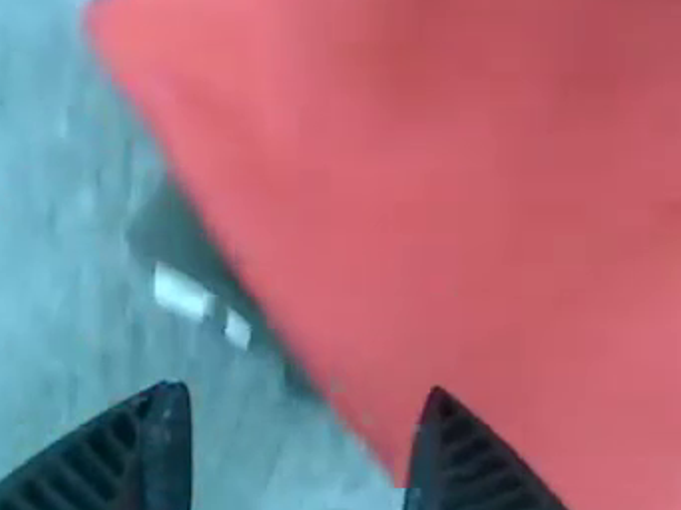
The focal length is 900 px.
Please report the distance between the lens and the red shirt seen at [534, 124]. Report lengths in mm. 190 mm
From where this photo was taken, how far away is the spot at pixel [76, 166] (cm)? 19.8 cm
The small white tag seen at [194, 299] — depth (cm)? 21.1 cm
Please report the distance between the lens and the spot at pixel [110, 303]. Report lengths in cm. 21.3 cm
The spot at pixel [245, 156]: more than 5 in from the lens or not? Yes
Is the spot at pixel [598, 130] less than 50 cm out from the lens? Yes
